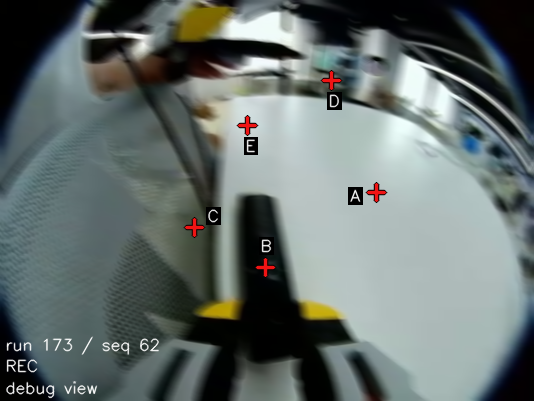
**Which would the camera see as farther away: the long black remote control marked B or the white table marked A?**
The white table.

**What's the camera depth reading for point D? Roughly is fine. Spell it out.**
One hundred fifty-seven centimetres.

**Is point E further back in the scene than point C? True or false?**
True.

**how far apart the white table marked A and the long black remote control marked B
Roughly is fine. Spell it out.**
Twenty centimetres.

